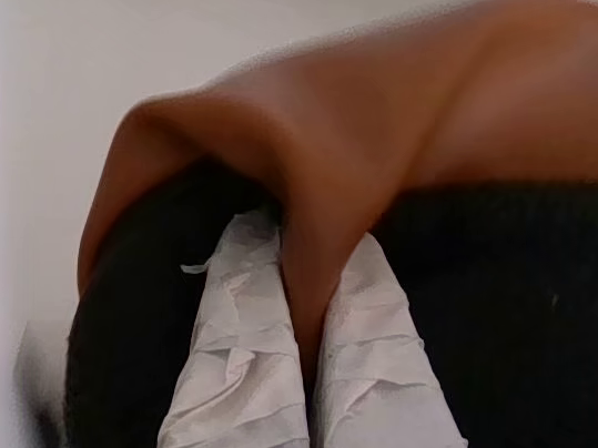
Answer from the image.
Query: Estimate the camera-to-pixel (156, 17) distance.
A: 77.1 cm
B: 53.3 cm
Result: B: 53.3 cm
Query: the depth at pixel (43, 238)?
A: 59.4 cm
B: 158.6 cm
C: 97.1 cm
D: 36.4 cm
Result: D: 36.4 cm
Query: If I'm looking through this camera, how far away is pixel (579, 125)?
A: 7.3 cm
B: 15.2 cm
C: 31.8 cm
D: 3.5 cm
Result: B: 15.2 cm
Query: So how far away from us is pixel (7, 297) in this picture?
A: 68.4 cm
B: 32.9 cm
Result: B: 32.9 cm
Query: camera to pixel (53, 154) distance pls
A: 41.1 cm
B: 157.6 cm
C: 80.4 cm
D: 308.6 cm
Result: A: 41.1 cm
